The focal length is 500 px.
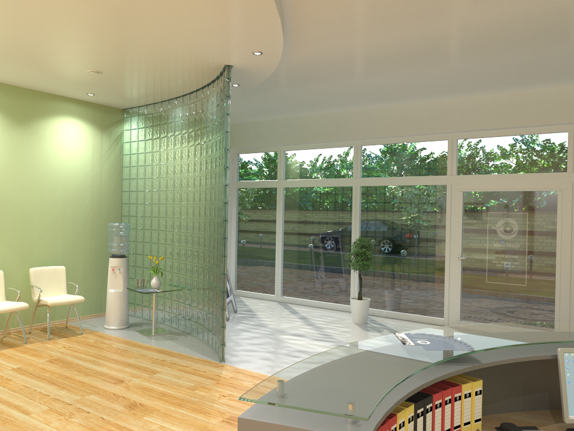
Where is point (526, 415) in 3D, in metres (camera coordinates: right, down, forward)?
(1.20, 1.00, 2.49)

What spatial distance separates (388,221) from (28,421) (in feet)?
19.6

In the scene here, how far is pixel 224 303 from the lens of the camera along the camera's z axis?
5.62 metres

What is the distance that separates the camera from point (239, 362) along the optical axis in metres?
5.62

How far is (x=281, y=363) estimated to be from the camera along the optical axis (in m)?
5.63

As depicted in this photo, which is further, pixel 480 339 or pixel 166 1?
pixel 166 1

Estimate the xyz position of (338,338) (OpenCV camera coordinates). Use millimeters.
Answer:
(710, 1685, 6810)

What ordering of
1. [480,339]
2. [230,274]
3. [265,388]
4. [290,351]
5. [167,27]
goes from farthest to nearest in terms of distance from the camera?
1. [230,274]
2. [290,351]
3. [167,27]
4. [480,339]
5. [265,388]

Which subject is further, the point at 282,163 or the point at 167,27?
the point at 282,163

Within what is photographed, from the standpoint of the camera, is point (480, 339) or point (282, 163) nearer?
point (480, 339)

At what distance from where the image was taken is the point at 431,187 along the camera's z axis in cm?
791

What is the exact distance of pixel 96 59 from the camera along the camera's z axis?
5478 millimetres

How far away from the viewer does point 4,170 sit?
6652mm

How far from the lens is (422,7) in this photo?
4302 millimetres

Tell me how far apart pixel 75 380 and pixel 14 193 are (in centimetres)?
311

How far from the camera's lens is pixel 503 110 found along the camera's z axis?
23.6 ft

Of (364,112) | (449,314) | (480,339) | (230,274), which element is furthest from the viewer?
(230,274)

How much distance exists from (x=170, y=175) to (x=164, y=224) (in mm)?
746

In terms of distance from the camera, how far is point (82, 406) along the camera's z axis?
168 inches

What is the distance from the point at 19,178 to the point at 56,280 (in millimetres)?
1490

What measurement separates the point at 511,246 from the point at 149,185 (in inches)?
217

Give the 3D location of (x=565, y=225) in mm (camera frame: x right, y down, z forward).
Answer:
(3818, 135, 6819)

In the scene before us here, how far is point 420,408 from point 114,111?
291 inches
